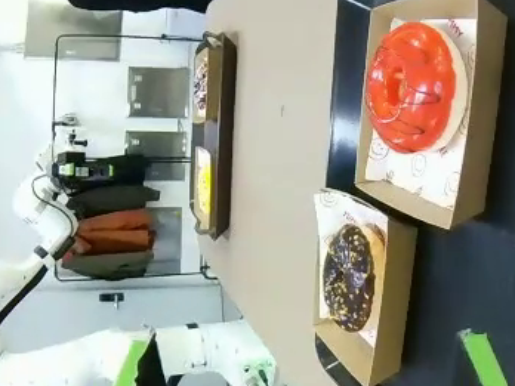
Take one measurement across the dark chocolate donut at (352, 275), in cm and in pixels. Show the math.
True size ≈ 9.5 cm
Edge pixels: (349, 224), (349, 332)
Size in the image = 332 - 224 = 108 px
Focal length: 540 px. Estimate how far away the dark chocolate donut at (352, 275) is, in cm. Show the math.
Depth = focal length * true size / size in the image = 540 * 9.5 / 108 = 47.5 cm
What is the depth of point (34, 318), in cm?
412.6
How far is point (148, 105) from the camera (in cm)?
437.7
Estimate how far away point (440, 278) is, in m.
0.38
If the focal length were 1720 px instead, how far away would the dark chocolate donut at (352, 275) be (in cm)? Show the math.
Depth = focal length * true size / size in the image = 1720 * 9.5 / 108 = 151.3 cm
